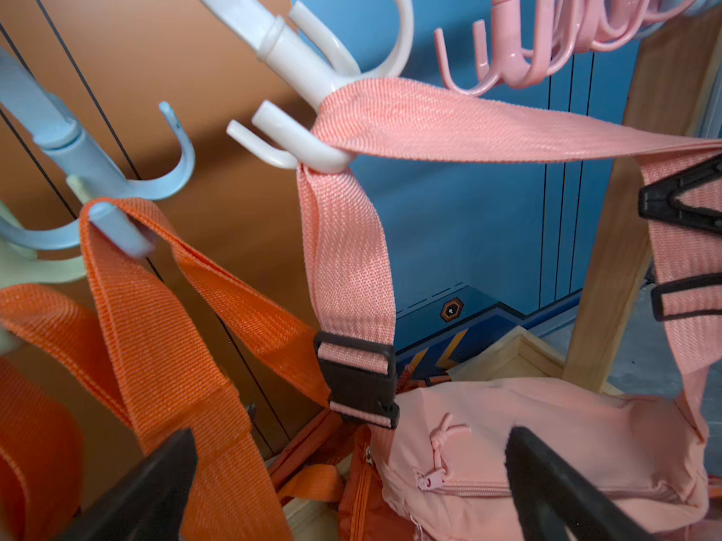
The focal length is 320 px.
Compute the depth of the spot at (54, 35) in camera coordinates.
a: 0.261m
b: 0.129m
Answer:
a
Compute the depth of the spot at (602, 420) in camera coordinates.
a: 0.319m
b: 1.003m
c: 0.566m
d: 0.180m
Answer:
a
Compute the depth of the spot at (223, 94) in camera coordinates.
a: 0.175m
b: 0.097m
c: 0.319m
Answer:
c
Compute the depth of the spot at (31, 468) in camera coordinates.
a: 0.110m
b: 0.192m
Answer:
a
